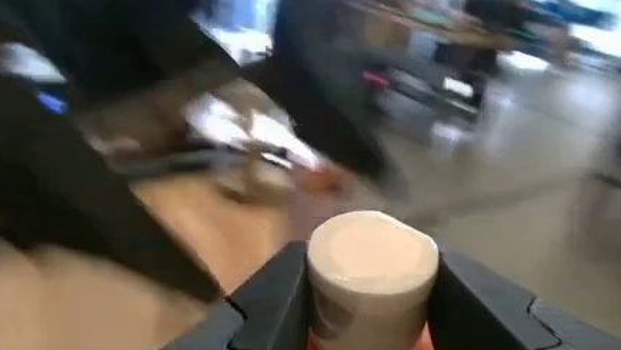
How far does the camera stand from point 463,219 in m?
2.568

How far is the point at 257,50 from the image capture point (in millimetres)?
199

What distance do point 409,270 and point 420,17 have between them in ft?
12.830

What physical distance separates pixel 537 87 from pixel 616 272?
304.9 cm

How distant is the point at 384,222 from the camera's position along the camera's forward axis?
0.335ft

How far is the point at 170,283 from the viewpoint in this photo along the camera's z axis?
0.140m

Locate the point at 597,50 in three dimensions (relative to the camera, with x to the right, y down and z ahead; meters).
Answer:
(2.810, -1.215, 4.402)

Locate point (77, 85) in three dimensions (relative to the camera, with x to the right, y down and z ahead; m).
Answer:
(-0.082, -0.032, 0.168)

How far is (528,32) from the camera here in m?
3.586

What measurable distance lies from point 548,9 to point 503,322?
5.375m

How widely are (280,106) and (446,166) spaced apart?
318.9cm

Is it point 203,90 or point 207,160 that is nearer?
point 203,90

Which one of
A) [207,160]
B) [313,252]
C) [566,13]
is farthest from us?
[566,13]

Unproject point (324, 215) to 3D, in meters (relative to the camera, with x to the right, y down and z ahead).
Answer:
(0.015, 0.039, 0.456)

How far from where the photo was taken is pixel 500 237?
8.003ft

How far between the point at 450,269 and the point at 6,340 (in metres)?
0.452

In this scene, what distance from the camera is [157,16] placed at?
6.81 inches

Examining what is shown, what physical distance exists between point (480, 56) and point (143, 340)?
3545mm

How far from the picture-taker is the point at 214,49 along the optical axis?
18.7cm

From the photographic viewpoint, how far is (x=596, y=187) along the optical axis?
2745 mm

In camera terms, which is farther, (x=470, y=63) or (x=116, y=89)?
(x=470, y=63)

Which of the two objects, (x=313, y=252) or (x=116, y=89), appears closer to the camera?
(x=313, y=252)

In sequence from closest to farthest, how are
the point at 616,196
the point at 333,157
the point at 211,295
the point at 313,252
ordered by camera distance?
1. the point at 313,252
2. the point at 211,295
3. the point at 333,157
4. the point at 616,196
